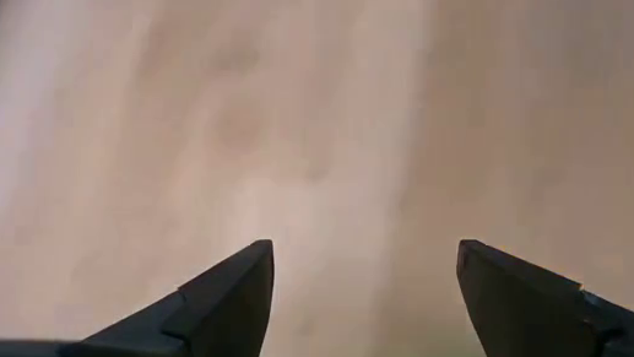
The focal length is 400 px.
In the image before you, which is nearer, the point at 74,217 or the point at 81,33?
the point at 74,217

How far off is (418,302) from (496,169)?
0.325ft

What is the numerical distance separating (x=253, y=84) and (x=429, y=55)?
0.403 feet

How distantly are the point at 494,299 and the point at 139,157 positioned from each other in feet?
0.765

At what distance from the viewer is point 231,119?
264 millimetres

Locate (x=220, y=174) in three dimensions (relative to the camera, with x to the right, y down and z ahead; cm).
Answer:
(-6.1, -0.2, 25.4)

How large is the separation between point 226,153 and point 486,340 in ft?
0.659

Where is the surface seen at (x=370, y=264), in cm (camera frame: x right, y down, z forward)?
(3.3, 5.2, 23.8)

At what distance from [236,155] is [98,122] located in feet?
0.306

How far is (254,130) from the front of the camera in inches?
10.31

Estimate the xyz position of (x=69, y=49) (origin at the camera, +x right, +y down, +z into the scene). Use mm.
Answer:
(-169, -88, 280)

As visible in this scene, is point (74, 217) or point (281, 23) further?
point (281, 23)

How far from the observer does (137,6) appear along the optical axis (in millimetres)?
288

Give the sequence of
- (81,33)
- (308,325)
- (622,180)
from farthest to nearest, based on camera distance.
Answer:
(81,33) → (622,180) → (308,325)

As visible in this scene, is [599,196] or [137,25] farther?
[137,25]

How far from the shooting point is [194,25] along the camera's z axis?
284mm

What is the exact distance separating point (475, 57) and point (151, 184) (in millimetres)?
233

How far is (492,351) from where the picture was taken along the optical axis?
0.288 feet

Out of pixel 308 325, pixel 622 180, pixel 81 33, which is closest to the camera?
pixel 308 325

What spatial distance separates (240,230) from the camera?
244 mm

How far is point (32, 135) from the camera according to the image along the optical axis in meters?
0.263

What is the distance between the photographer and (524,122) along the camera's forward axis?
262 millimetres

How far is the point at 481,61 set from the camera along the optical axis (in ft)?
0.899
